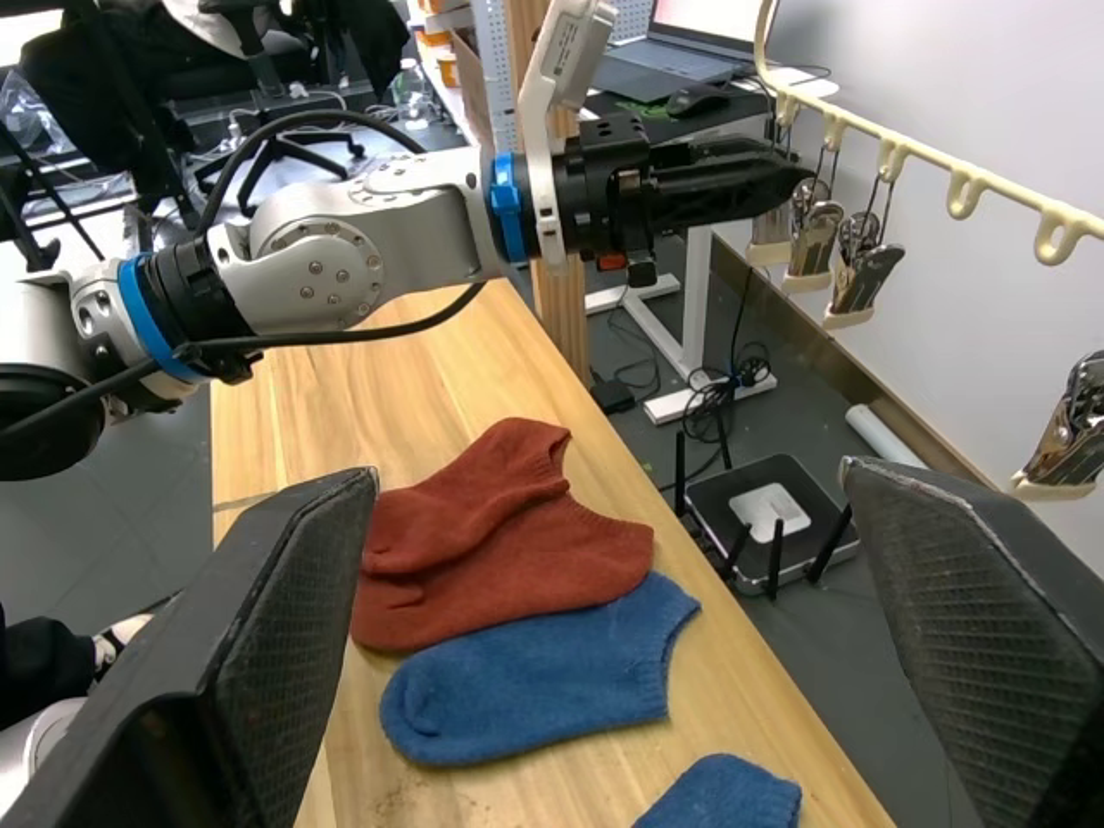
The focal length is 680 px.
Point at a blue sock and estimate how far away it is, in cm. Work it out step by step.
Position in the image: (523, 685)
Edge pixels: (389, 734), (675, 639)
Apparent size = √((675 − 389)² + (734 − 639)²) = 301 px
Physical size ≈ 16.4 cm
Depth = focal length × physical size / apparent size = 680 × 16.4 / 301 = 37.0 cm
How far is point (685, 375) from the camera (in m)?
1.46
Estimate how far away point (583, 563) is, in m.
0.41
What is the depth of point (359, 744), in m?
0.36
